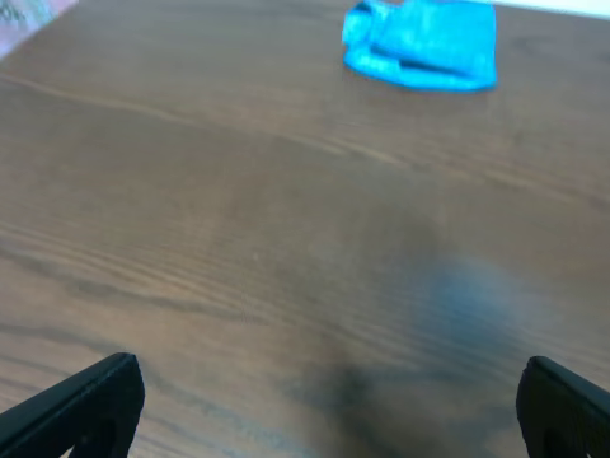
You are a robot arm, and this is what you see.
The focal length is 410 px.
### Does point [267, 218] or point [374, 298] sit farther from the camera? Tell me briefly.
I think point [267, 218].

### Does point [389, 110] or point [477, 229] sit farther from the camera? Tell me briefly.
I think point [389, 110].

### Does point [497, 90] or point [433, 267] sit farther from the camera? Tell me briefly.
I think point [497, 90].

